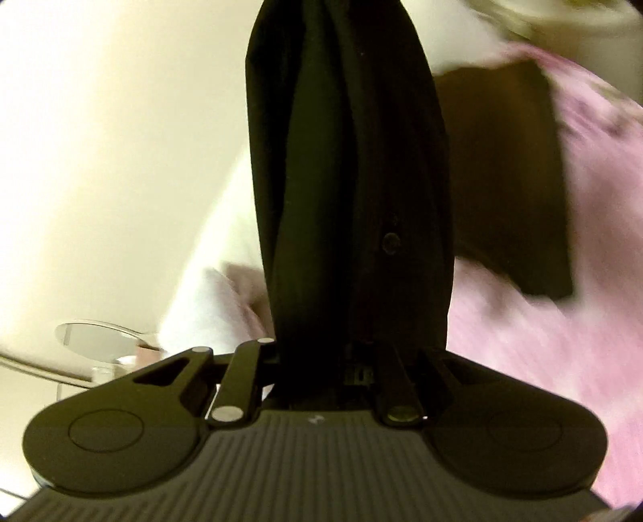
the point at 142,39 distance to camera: 451 mm
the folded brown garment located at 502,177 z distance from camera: 276 mm
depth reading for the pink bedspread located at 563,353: 296 mm
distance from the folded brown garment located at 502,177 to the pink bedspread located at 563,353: 258 mm
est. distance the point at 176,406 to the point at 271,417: 23 mm
